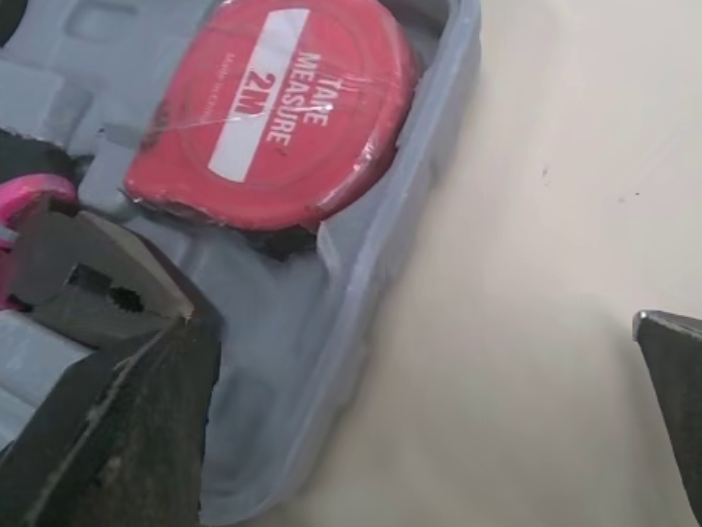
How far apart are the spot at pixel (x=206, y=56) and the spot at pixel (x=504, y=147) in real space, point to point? 6.6 cm
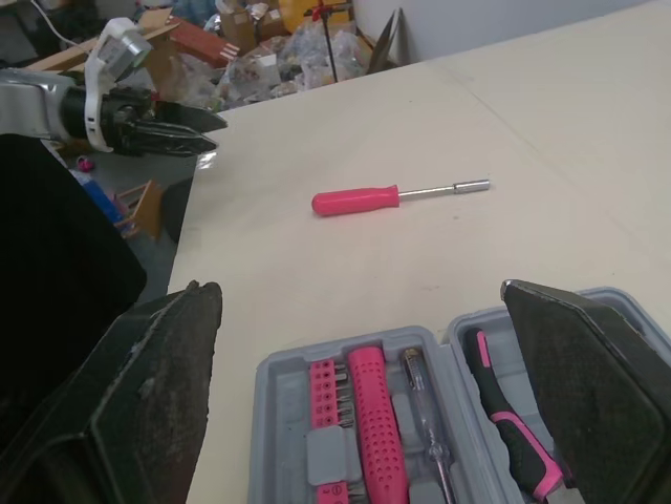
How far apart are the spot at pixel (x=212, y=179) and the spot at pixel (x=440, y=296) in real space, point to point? 35.6 cm
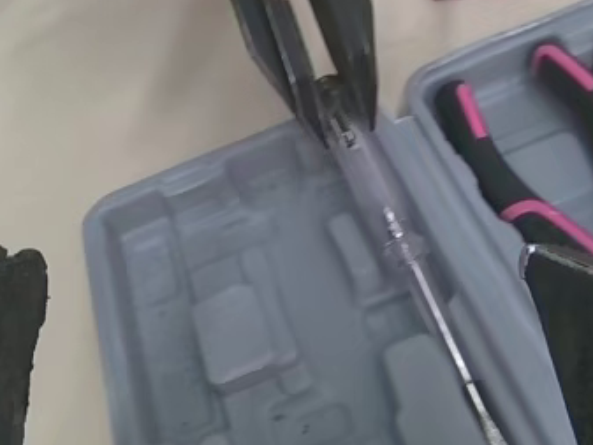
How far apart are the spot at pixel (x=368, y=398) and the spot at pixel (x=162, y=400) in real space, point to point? 6.5 cm
